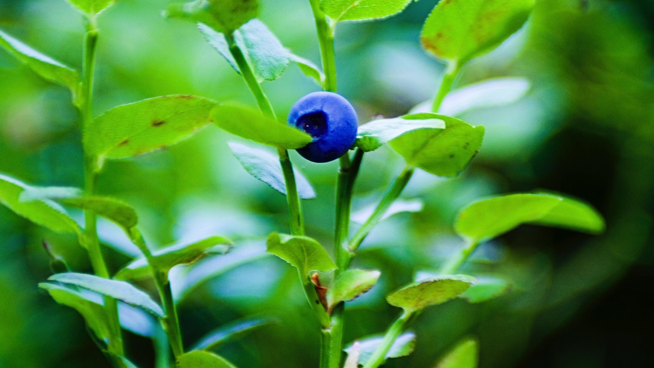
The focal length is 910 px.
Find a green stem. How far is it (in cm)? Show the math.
Pixel: (91, 180)
Opposite edges: (84, 21), (113, 352)
Apparent size = √((113 − 84)² + (352 − 21)²) = 332 px
Real size ≈ 3.8 cm
Distance from the camera = focal length × real size ÷ apparent size = 910 × 3.8 ÷ 332 = 10.4 cm
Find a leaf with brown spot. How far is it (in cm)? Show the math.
Pixel: (146, 126)
Opposite edges: (84, 144), (215, 106)
Apparent size = √((215 − 84)² + (144 − 106)²) = 136 px
Real size ≈ 1.5 cm
Distance from the camera = focal length × real size ÷ apparent size = 910 × 1.5 ÷ 136 = 10.0 cm
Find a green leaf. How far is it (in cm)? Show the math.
Pixel: (525, 213)
Opposite edges: (456, 218), (598, 214)
Apparent size = √((598 − 456)² + (218 − 214)²) = 142 px
Real size ≈ 1.8 cm
Distance from the camera = focal length × real size ÷ apparent size = 910 × 1.8 ÷ 142 = 11.5 cm
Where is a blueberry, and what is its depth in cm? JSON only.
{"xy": [325, 125], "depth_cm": 9.6}
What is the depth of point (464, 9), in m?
0.106
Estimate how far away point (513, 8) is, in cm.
10.4
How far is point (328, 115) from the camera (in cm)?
9.5
